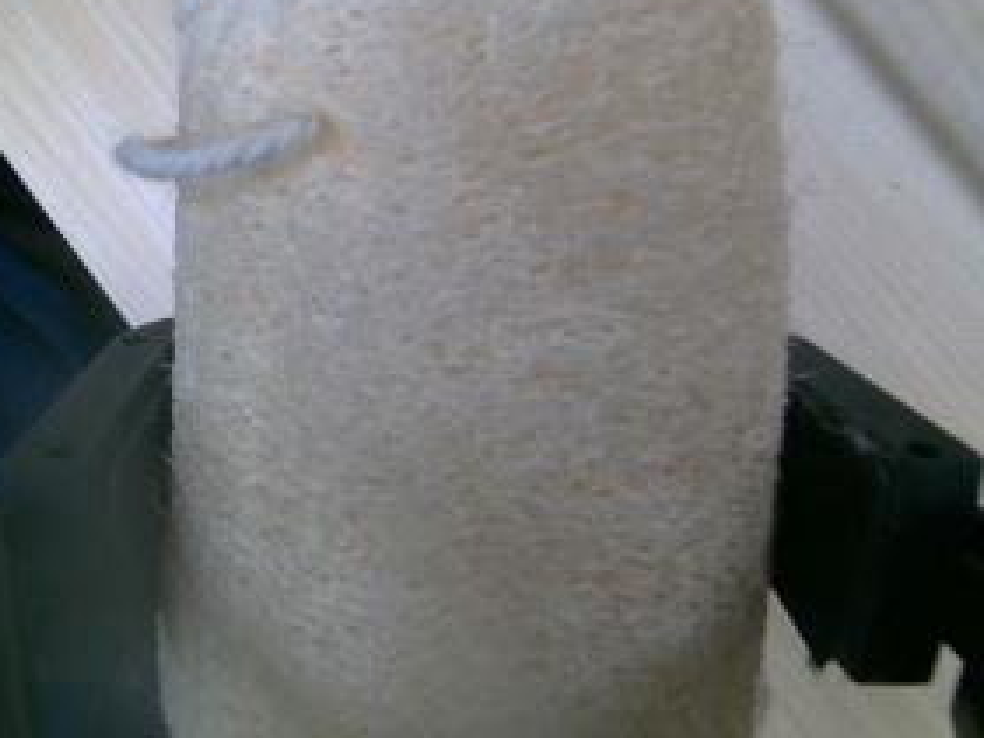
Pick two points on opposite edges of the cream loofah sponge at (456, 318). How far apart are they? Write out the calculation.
Actual span ≈ 5.4 cm
Edge pixels: (176, 318), (786, 318)
Span in pixels = 786 - 176 = 610 px
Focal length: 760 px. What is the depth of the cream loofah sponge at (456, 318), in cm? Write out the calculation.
Depth = focal length · actual span / span in pixels = 760 · 5.4 / 610 = 6.7 cm
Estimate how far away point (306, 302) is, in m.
0.063
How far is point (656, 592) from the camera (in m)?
0.066
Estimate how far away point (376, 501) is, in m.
0.064
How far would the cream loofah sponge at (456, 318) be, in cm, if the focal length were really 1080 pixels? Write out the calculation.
Depth = focal length · actual span / span in pixels = 1080 · 5.4 / 610 = 9.6 cm
